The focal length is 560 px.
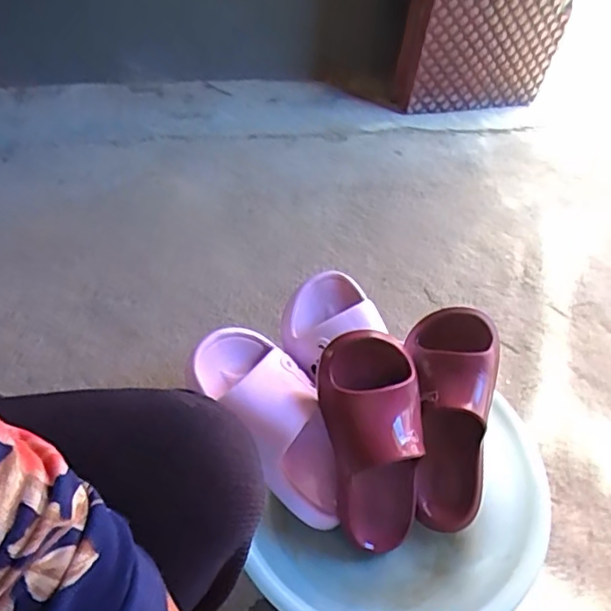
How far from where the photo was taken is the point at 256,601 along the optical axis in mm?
567

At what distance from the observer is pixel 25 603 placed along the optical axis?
9.04 inches

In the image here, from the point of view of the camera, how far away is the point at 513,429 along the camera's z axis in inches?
23.80

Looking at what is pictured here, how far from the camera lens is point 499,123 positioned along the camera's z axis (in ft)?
3.970

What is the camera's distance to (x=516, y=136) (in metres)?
1.167

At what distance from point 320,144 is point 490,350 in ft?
2.093

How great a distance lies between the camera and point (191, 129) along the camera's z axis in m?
1.084

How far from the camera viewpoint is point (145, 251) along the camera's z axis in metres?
0.879

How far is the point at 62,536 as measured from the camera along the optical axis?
0.793 ft

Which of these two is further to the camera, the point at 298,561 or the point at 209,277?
the point at 209,277

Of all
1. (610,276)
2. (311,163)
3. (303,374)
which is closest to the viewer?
(303,374)

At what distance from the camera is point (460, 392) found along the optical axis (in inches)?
22.27

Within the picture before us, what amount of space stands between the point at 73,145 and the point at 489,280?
789 millimetres

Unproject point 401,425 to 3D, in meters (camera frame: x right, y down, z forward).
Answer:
(0.087, 0.110, 0.508)

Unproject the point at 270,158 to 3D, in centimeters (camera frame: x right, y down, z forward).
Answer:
(-6.8, -28.3, 106.8)

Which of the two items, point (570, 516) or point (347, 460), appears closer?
point (347, 460)

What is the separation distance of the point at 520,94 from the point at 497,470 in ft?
3.127

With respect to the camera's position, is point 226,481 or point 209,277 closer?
point 226,481

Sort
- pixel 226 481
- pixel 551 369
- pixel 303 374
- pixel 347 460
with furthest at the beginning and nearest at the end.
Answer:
1. pixel 551 369
2. pixel 303 374
3. pixel 347 460
4. pixel 226 481

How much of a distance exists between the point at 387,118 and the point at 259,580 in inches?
36.77

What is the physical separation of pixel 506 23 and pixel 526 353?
2.518 feet

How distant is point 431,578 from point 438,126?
0.904 m

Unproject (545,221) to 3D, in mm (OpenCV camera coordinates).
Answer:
(480, -167, 1112)
